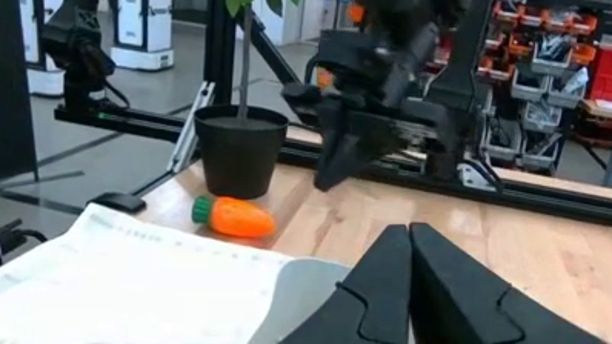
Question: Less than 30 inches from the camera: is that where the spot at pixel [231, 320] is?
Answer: Yes

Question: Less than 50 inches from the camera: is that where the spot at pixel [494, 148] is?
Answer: No

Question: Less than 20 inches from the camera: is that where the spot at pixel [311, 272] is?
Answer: Yes

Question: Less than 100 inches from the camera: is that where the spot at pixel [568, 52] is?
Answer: Yes

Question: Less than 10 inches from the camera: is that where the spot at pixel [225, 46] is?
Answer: No

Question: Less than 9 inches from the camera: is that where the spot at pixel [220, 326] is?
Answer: No

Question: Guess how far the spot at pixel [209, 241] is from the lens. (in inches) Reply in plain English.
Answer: The camera sees the spot at pixel [209, 241] at a depth of 20.5 inches.

